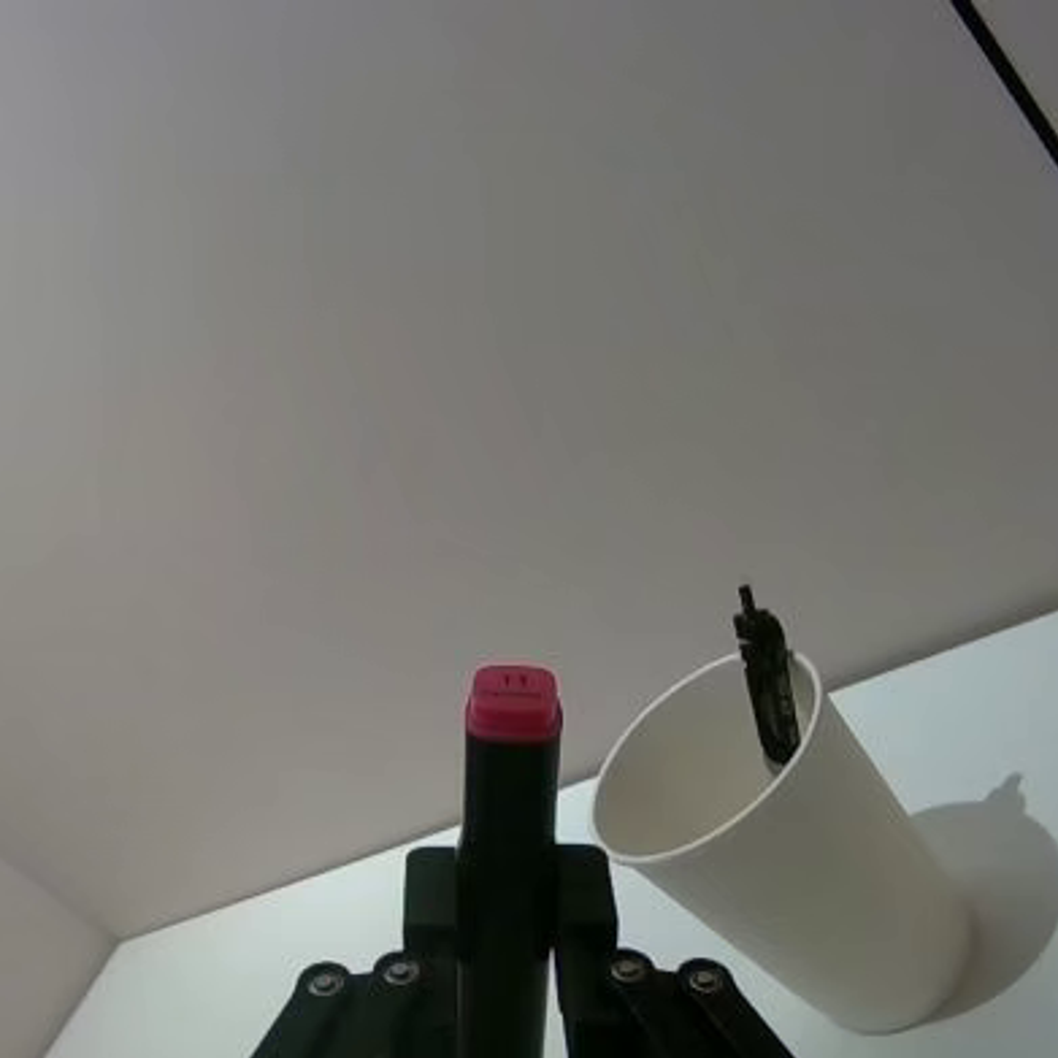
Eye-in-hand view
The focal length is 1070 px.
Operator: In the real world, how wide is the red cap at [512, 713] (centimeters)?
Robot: 1.3
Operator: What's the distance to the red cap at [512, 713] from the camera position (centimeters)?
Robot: 14.9
